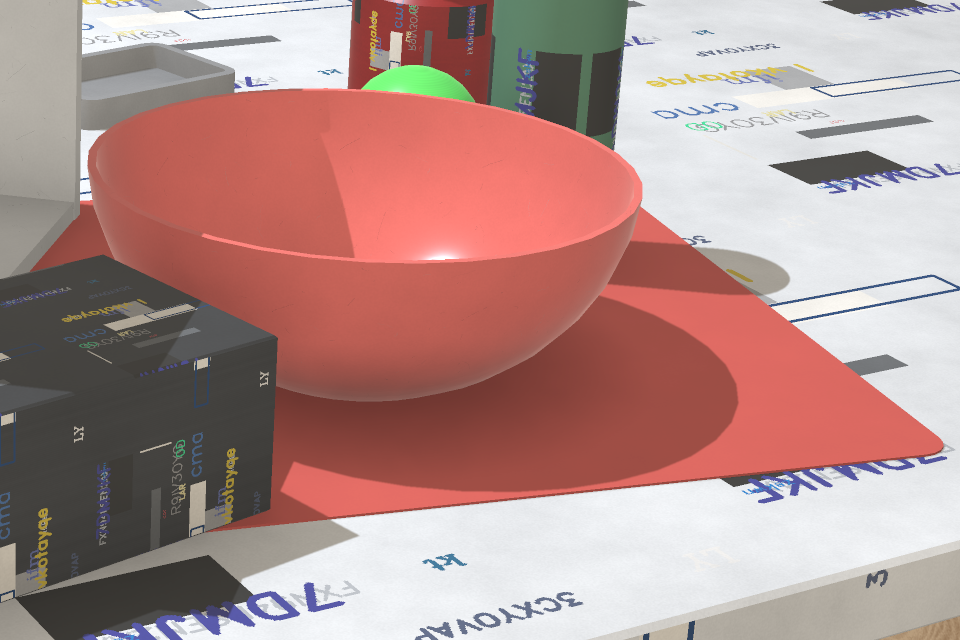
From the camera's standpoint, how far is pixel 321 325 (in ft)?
2.608

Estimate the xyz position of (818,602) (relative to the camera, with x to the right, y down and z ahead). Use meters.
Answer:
(0.105, 0.088, 0.759)

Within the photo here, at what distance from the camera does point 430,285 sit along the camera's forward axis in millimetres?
788

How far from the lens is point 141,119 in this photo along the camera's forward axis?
908 millimetres

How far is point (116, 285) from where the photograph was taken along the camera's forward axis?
0.780 meters

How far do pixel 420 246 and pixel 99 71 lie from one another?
1.017 feet

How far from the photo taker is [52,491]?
0.704 m

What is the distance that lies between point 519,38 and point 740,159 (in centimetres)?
23.3

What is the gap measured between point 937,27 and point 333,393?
0.701 metres

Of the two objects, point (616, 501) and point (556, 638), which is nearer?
point (556, 638)

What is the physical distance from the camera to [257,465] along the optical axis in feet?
2.498

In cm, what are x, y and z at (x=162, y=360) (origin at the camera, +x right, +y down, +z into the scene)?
(-9.4, 1.2, 72.5)

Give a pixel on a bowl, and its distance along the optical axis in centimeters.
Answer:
[369, 207], 96.1 centimeters

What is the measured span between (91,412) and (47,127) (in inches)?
12.54

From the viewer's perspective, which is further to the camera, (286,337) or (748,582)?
(286,337)

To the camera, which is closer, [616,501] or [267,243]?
[616,501]

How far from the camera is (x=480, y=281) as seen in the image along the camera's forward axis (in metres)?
0.793

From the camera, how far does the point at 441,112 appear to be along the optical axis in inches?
37.74
